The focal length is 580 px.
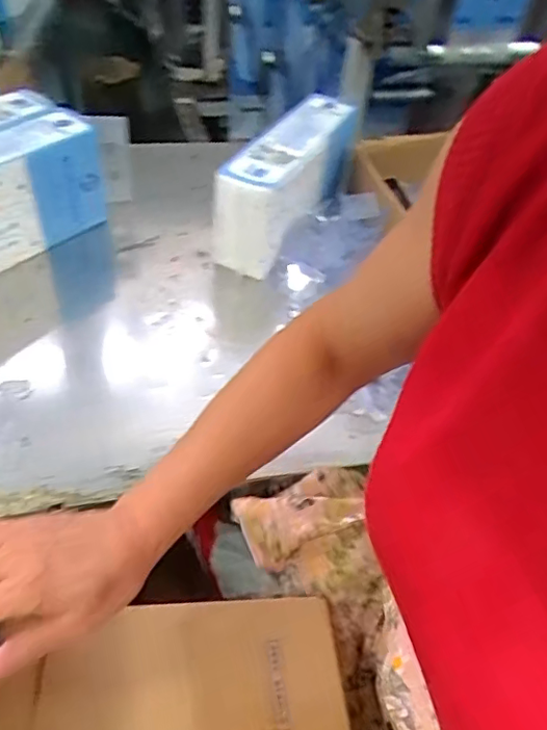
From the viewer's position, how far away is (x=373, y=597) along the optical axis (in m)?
0.628

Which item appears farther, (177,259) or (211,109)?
(211,109)

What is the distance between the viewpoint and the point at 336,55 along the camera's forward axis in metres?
2.313

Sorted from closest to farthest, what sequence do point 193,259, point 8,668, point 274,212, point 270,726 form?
1. point 8,668
2. point 270,726
3. point 274,212
4. point 193,259

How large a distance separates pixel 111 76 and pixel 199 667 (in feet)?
8.353

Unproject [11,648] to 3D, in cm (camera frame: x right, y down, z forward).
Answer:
(-16.1, 17.5, 35.8)

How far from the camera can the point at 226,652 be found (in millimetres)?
534

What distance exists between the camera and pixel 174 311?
845 mm

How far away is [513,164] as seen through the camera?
24.3 cm

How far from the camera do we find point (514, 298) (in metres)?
0.232

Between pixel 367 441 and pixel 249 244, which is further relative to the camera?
pixel 249 244

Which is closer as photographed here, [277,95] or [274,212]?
[274,212]

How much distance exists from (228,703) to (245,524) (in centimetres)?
17.3

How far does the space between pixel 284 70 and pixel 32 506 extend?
2.093 meters

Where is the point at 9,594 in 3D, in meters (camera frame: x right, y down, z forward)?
(-0.163, 0.142, 0.359)

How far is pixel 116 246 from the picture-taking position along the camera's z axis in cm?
90.8

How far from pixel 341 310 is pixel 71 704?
0.388 m

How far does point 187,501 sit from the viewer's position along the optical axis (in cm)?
42.0

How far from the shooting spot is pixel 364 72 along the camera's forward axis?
53.80 inches

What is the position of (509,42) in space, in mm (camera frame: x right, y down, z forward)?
(496, -680, 1221)

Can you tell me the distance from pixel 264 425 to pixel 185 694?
25.8cm

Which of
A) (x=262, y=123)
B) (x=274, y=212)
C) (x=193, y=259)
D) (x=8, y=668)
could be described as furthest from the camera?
(x=262, y=123)

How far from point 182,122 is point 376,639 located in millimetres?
2038
